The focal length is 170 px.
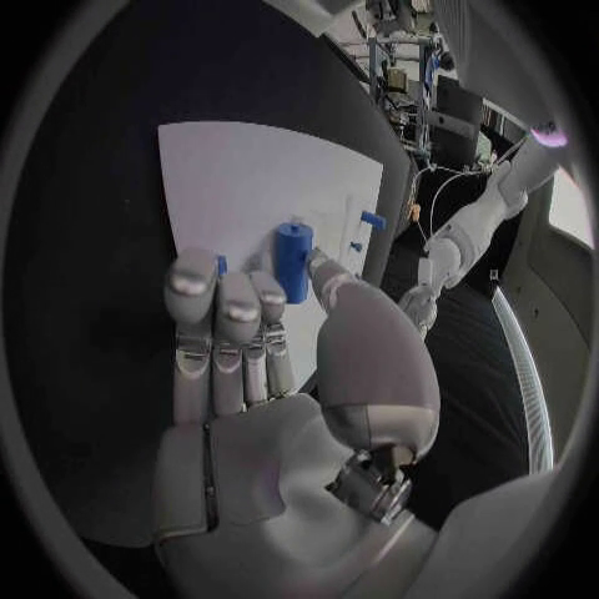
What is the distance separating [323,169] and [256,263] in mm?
115

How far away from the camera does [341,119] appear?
0.155 m

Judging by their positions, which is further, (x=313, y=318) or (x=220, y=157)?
(x=313, y=318)

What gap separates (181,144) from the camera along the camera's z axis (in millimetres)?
69

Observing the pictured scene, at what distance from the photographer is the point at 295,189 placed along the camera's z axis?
0.148 meters

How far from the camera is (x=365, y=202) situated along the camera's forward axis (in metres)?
0.275

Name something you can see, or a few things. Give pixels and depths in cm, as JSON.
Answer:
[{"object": "cylinder", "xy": [291, 263], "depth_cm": 14.8}]

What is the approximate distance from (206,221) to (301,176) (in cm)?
9.8

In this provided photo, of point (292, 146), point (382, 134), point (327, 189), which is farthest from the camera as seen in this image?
point (382, 134)

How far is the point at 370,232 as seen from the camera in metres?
0.351

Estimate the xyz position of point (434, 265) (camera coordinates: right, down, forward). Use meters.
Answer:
(0.363, -0.071, 0.343)

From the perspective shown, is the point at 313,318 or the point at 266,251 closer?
the point at 266,251

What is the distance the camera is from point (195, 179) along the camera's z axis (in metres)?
0.084

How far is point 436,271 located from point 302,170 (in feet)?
1.331

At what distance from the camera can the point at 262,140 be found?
0.106m

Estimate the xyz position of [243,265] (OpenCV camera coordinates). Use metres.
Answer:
(-0.044, -0.023, 0.139)

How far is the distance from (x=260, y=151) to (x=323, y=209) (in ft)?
0.339

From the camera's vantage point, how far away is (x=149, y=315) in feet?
0.300
